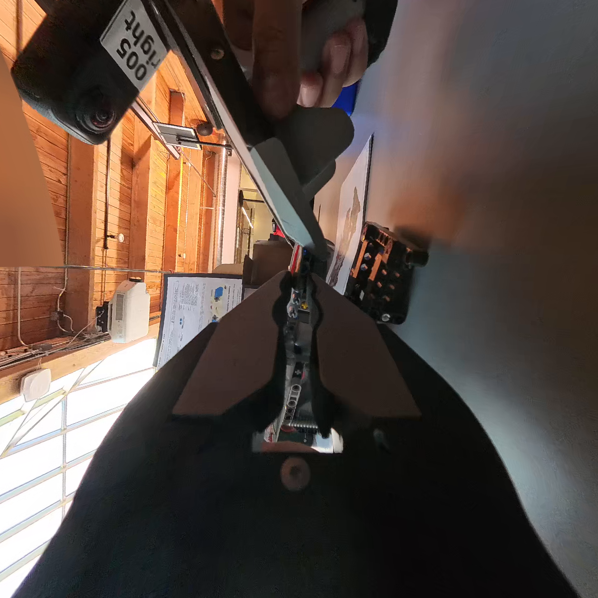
Query: Please report the distance between the lens and the point at (323, 221). Report lengths in m.
Result: Roughly 0.526m.
Query: More than 0.035m between the camera and the point at (325, 417)? Answer yes or no.
Result: Yes.
Query: How far are the point at (149, 116) and the point at (496, 399) from each other? Report lengths in m.
Result: Roughly 5.158m.
Query: How far off is the point at (149, 116) from whoever took this picture? Report lengths in m.
Result: Roughly 3.767m.
Query: How far apart, point to point, are the point at (213, 371) and the point at (325, 417)? Report lengths in m.
Result: Roughly 0.036m.
Query: How much distance lies between the point at (289, 182) and the point at (323, 221), point to point? Report lengths in m.
Result: Roughly 0.422m.
Query: Please tell me the depth of the point at (496, 399) as seen from the camera. Report lengths in m.
Result: Roughly 0.084m.
